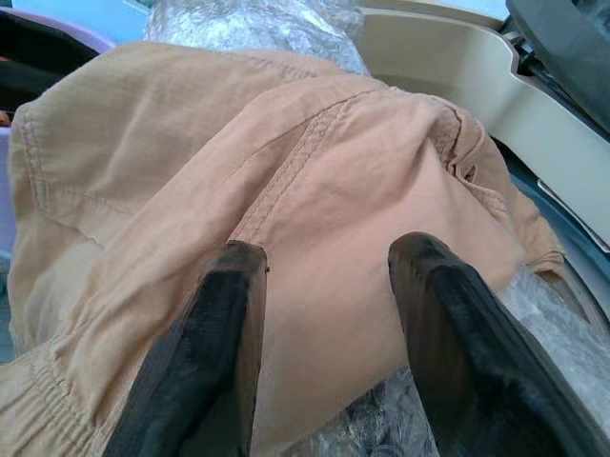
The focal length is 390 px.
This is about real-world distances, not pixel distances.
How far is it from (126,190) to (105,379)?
0.084 meters

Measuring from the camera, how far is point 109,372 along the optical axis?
100 millimetres

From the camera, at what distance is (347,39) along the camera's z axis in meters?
0.223

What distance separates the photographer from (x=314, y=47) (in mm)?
203

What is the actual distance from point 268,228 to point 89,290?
61 mm

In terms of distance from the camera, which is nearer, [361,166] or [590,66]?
[361,166]

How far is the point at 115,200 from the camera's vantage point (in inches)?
6.36

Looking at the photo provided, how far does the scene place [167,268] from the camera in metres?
0.111

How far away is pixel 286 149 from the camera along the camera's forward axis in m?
0.130

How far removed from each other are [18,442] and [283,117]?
119 mm

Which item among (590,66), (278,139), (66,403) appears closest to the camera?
(66,403)

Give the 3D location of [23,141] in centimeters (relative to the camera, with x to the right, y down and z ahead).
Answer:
(-12.3, -3.6, 16.7)

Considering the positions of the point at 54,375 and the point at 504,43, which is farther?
the point at 504,43

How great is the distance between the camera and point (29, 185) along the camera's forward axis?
0.176 meters

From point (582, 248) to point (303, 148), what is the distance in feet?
1.327

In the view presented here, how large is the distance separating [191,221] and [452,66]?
1.340ft

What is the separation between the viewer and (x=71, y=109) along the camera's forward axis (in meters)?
0.158

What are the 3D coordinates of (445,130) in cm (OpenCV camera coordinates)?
(5.2, -3.5, 14.4)

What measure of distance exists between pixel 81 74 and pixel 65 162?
38 millimetres

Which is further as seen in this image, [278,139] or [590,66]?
[590,66]

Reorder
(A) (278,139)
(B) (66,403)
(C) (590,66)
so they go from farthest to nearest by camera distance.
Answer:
1. (C) (590,66)
2. (A) (278,139)
3. (B) (66,403)

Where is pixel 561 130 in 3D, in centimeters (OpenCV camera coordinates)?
(26.6, -9.8, 39.9)

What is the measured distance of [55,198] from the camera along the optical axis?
6.84 inches
